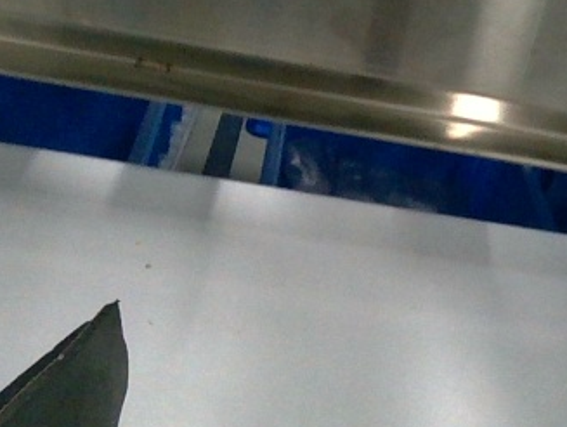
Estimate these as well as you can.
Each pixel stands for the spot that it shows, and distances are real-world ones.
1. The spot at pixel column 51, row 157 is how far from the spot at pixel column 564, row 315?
The 3D distance between the spot at pixel column 564, row 315 and the spot at pixel column 51, row 157 comes to 294 mm.
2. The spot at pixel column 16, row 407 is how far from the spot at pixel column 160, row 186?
The 3D distance between the spot at pixel column 160, row 186 and the spot at pixel column 16, row 407 comes to 316 mm.
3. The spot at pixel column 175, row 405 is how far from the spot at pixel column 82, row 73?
The 3D distance between the spot at pixel column 82, row 73 and the spot at pixel column 175, row 405 comes to 152 mm.
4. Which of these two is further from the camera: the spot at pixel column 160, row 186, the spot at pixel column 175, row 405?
Comparing the spot at pixel column 160, row 186 with the spot at pixel column 175, row 405, the object at greater depth is the spot at pixel column 160, row 186.
